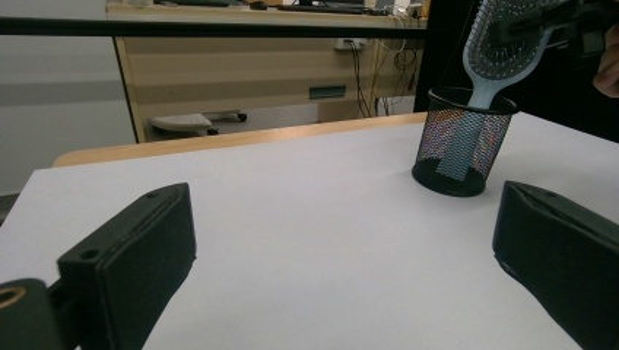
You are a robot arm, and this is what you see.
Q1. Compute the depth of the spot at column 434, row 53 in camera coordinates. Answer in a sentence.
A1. The spot at column 434, row 53 sits 4.8 feet from the camera.

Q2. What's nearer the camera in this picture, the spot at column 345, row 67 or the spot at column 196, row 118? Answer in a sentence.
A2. Looking at the spot at column 345, row 67 and the spot at column 196, row 118, the camera sits closer to the spot at column 345, row 67.

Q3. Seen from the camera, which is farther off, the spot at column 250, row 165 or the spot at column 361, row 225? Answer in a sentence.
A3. In terms of distance to the camera, between the spot at column 250, row 165 and the spot at column 361, row 225 the larger belongs to the spot at column 250, row 165.

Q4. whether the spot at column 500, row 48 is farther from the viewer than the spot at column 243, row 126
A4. No.

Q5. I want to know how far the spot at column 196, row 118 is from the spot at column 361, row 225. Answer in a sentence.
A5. The spot at column 196, row 118 and the spot at column 361, row 225 sit about 5.9 feet from each other.

